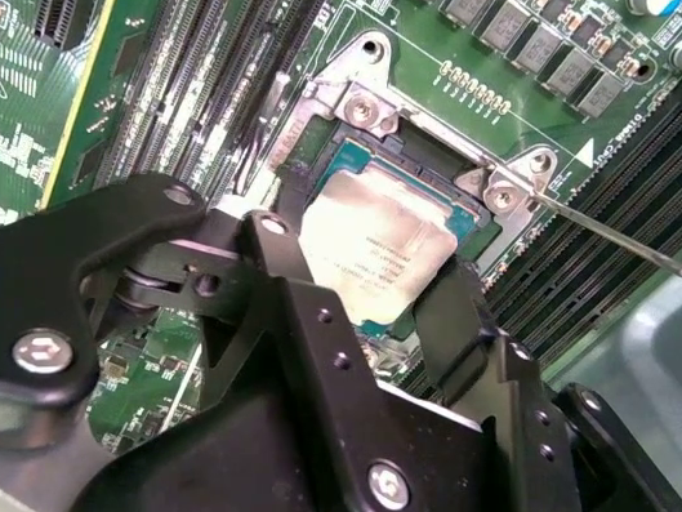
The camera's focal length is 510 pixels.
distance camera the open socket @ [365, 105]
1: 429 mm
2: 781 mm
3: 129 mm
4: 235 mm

3

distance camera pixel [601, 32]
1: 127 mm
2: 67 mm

1

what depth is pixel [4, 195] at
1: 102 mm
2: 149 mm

2

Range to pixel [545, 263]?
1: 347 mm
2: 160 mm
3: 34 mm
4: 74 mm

2

